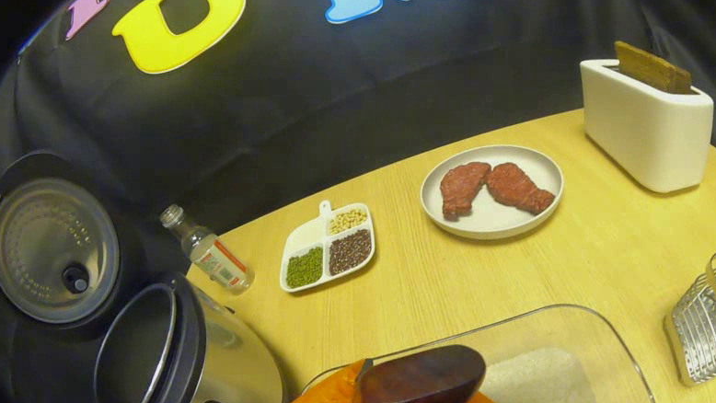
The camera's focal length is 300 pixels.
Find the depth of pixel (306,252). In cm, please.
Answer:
45.3 cm
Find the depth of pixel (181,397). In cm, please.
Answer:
13.8 cm
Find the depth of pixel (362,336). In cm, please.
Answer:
29.7 cm
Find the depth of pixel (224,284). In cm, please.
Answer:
45.1 cm
